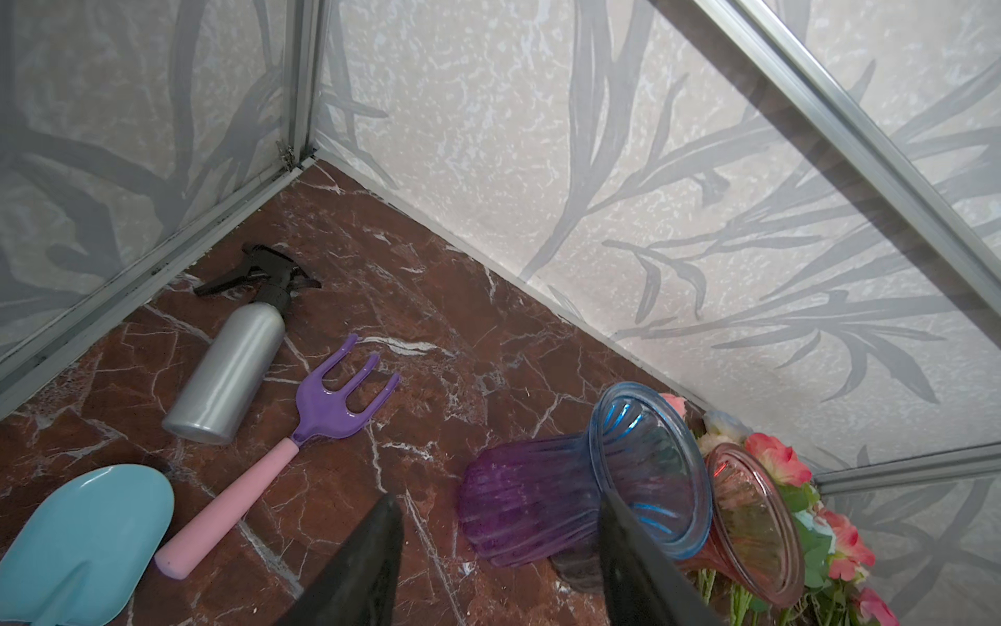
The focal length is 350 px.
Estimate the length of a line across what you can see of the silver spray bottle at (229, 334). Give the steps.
Actual span: about 18.0 cm
Opposite edges: (174, 433), (277, 252)
Span in the image = sqrt((277 - 174)^2 + (433 - 252)^2) = 208 px
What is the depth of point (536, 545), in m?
0.284
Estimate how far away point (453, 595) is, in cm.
32.8
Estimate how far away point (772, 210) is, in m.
0.441
